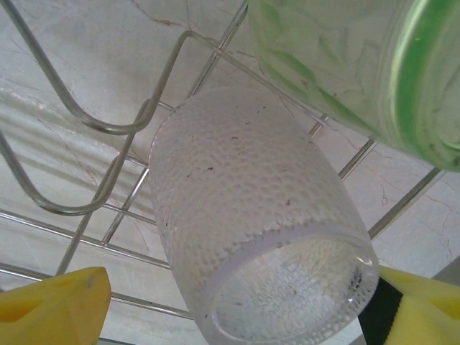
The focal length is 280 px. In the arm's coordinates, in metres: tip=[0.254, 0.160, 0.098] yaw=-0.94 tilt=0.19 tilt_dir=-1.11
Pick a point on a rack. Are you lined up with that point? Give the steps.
Rack: at (146, 113)
Going straight down, the gripper lands at: (231, 280)
Offset right in the image ≈ -0.027 m
Offset up in the image ≈ 0.034 m
Image right, in the arm's axes = (cos(yaw), sin(yaw)) = (cos(-0.94), sin(-0.94)) = (0.590, -0.808)
Image up, in the arm's axes = (-sin(yaw), cos(yaw)) = (0.808, 0.590)
Move = offset right × image right + offset up × image up = -0.027 × (0.590, -0.808) + 0.034 × (0.808, 0.590) = (0.012, 0.042) m
Target = tip + move = (0.254, 0.160) + (0.012, 0.042) = (0.266, 0.202) m
Length of the move = √(0.012² + 0.042²) = 0.044 m
Lined up (within 0.02 m)? 0.044 ≥ 0.02, so no
